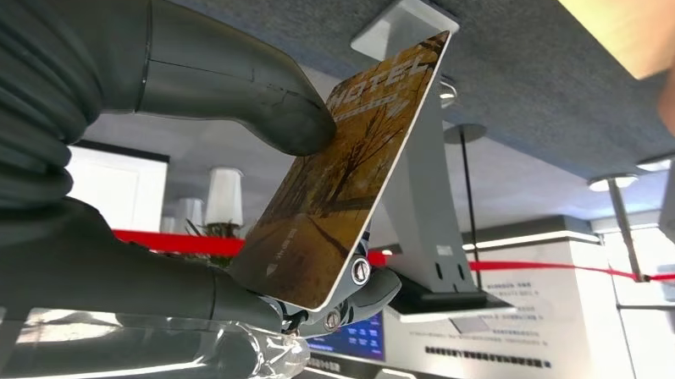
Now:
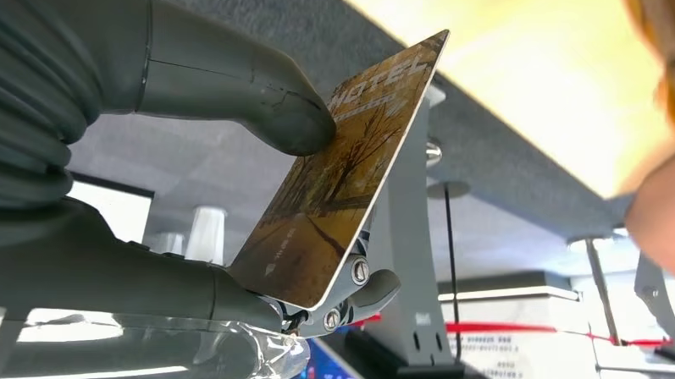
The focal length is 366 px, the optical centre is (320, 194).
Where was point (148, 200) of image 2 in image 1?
[164, 165]
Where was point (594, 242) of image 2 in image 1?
[617, 180]
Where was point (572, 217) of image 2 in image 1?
[593, 155]
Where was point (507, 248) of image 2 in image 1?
[526, 193]
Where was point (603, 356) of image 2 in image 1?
[623, 295]
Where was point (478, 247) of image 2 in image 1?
[496, 194]
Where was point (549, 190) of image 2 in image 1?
[569, 127]
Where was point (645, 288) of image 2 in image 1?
[670, 222]
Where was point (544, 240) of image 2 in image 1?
[564, 182]
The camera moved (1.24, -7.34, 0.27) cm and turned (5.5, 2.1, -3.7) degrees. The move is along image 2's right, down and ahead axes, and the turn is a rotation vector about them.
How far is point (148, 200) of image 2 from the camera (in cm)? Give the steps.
In image 1: (164, 165)
Lens distortion: small
Corrected for the turn = (164, 165) rotated by (-5.5, -2.1, 3.7) degrees = (150, 189)
Parallax in y = 189 - 200 = -11 px
Pixels from centre = 189 - 194 = -5 px
Depth = (focal length · move down - pixels from centre · move ahead) / parallax = (366 · (-7.34) - (-5) · 0.27) / (-11) = (-2686.44 - (-1.35)) / (-11) = -2685.09 / (-11) = 244.1 cm
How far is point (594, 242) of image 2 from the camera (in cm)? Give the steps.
In image 1: (617, 180)
Lens distortion: small
Corrected for the turn = (617, 180) rotated by (-5.5, -2.1, 3.7) degrees = (595, 233)
Parallax in y = 233 - 242 = -9 px, too small to triangulate
Depth by eye ≈ 325.3 cm
